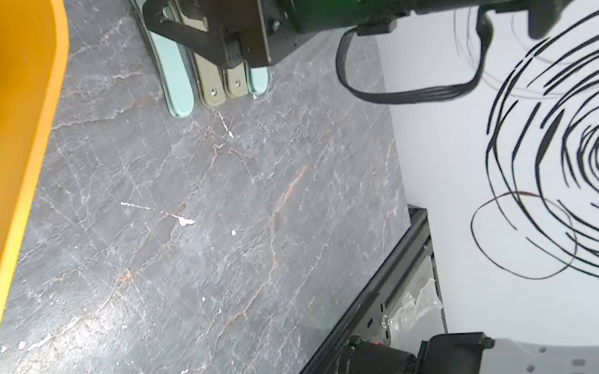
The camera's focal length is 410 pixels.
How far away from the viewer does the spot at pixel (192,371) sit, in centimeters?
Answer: 30
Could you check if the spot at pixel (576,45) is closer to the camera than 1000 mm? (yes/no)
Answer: Yes.
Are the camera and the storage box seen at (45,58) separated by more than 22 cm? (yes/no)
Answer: No.
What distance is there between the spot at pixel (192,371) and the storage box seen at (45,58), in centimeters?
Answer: 24
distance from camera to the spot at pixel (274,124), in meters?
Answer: 0.40
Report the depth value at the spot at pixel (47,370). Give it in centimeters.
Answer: 21
